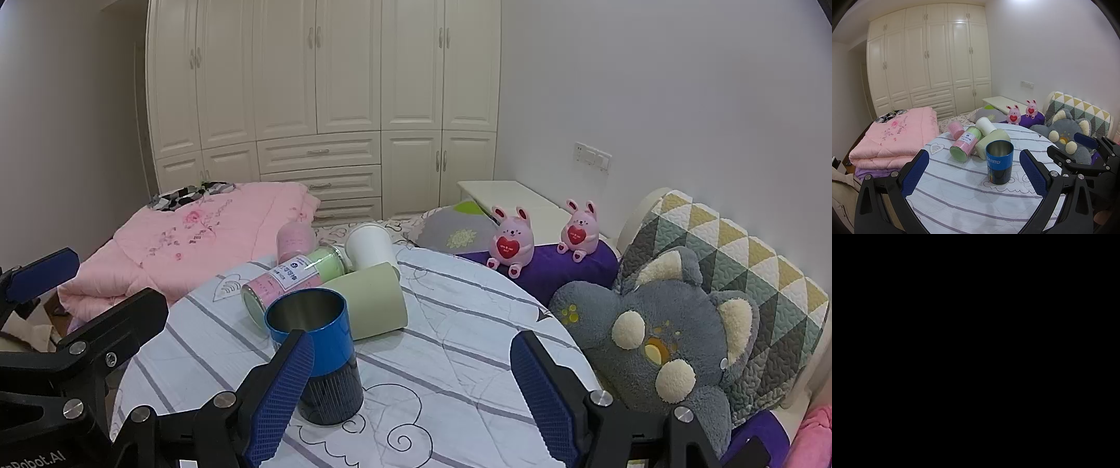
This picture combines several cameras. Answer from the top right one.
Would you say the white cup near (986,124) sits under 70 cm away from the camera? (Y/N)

Y

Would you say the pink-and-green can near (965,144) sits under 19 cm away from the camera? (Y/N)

N

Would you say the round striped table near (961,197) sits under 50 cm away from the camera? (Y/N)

Y

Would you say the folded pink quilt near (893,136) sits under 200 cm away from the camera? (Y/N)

Y

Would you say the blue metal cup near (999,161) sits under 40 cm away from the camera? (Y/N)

Y

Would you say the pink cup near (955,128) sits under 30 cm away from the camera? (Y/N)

N

